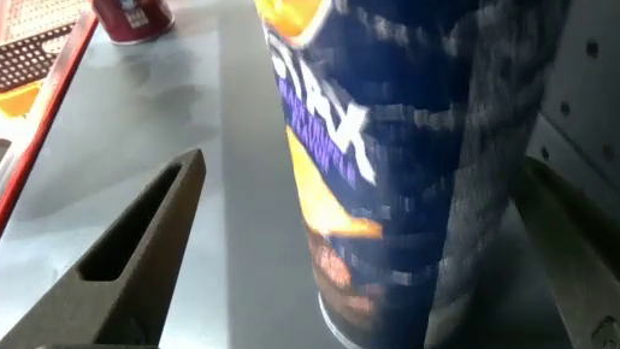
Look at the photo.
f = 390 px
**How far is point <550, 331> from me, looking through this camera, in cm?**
Depth: 15.6 centimetres.

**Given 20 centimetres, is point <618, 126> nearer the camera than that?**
Yep

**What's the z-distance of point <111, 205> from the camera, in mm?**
Somewhere near 249 millimetres.

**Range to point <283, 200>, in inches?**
Around 9.0 inches.

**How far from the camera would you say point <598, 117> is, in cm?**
Maybe 13.0 centimetres.

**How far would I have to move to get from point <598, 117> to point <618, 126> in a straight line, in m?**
Somewhere around 0.009 metres.

